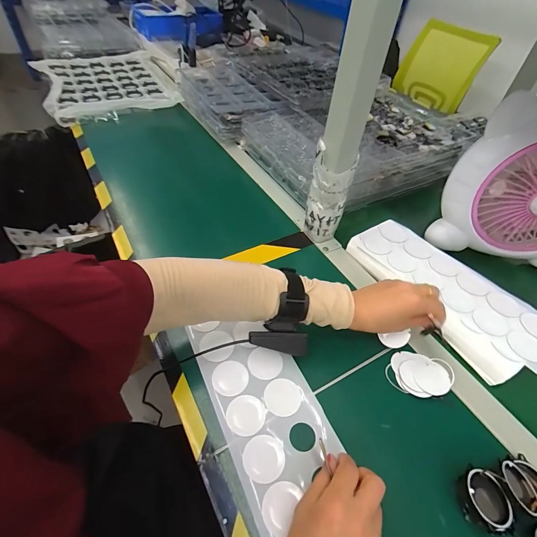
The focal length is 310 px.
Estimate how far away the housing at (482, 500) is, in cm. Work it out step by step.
Edge pixels: (472, 467), (497, 534)
Actual size ≈ 6.8 cm
Size in pixels = √((497 - 472)² + (534 - 467)²) = 72 px
Distance = focal length · actual size / size in pixels = 310 · 6.8 / 72 = 29.3 cm
